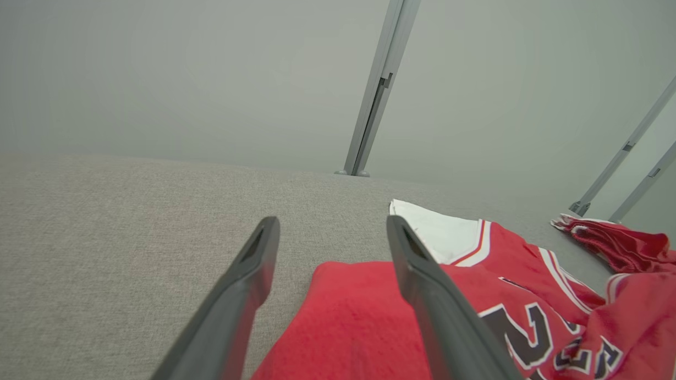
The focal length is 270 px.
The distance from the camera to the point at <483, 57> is 65.4cm.
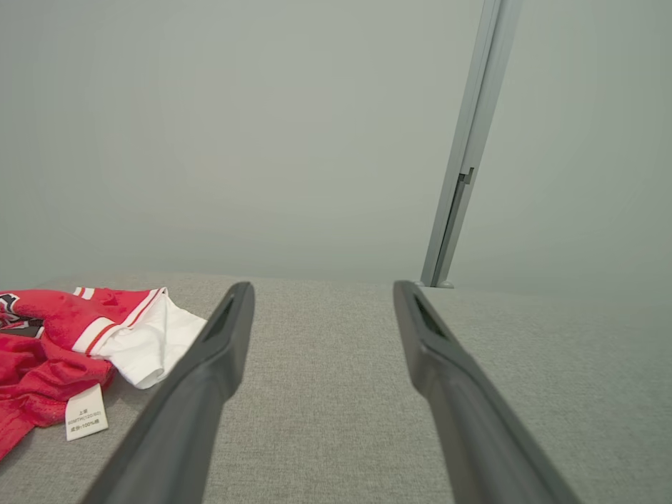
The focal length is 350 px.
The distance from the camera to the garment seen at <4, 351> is 23.1cm.
